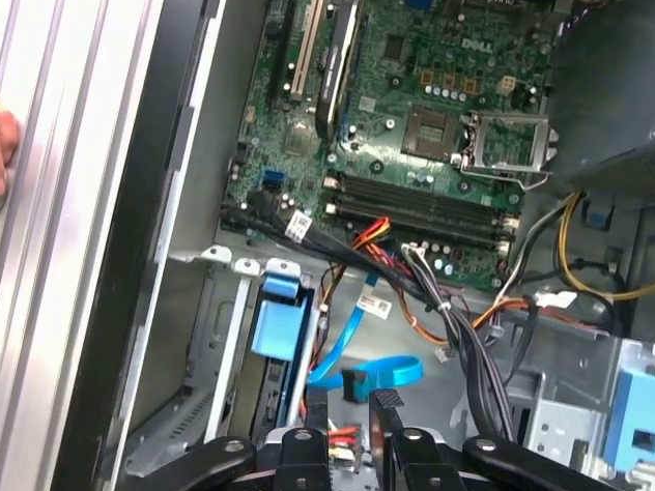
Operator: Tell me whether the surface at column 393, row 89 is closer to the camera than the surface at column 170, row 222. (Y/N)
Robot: N
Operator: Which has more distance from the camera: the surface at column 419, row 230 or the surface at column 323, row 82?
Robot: the surface at column 419, row 230
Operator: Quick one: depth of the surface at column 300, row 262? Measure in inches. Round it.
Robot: approx. 14 in
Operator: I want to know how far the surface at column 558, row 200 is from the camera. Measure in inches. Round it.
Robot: approx. 14 in
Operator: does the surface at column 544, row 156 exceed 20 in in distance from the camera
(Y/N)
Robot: N
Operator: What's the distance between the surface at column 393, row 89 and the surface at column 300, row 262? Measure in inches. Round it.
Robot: approx. 7 in
